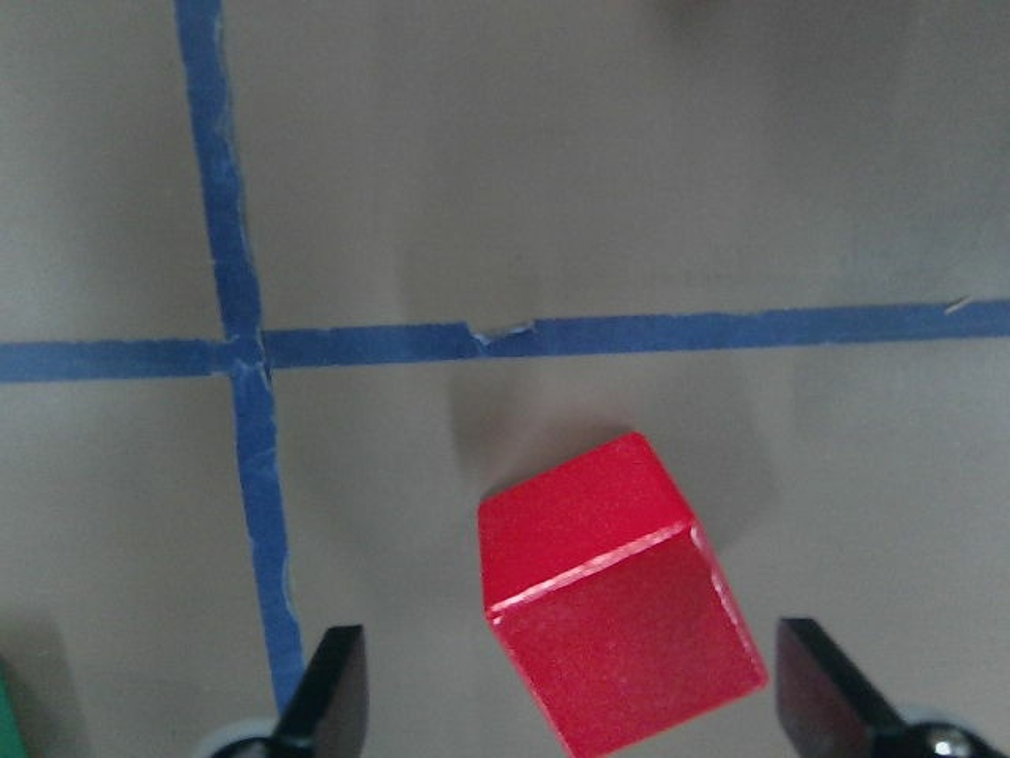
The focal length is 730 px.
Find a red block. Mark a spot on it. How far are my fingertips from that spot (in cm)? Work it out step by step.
Where the fingertips would meet: at (566, 644), depth ≈ 16.0 cm
Red block: at (611, 611), depth ≈ 15.5 cm
Forward = object depth − fingertip depth = 15.5 − 16.0 = -0.5 cm
Right of the fingertips ≈ 0.9 cm
Down from the fingertips ≈ -0.9 cm
Total distance = √(forward² + right² + down²) = √((-0.5)² + 0.9² + (-0.9)²) = 1.4 cm
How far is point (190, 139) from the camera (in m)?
0.16
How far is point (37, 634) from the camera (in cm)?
19.9
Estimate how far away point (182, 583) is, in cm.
19.7
